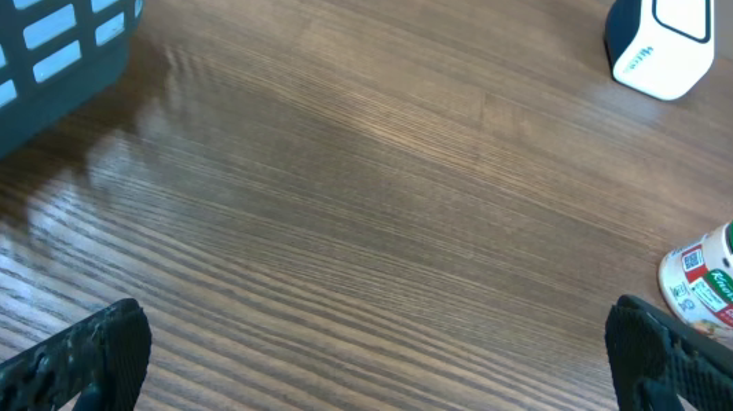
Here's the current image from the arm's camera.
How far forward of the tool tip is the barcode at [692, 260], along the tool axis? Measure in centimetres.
17.1 centimetres

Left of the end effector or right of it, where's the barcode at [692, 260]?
Right

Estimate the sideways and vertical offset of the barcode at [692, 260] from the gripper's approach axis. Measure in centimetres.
21.2 centimetres to the right, 11.9 centimetres down

